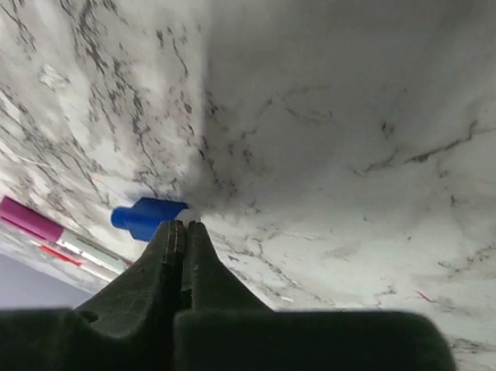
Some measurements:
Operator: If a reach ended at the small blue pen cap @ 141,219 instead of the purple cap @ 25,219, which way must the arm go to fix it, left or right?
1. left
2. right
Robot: 1
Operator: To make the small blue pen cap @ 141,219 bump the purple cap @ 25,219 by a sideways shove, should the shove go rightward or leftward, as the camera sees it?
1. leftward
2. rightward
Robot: 1
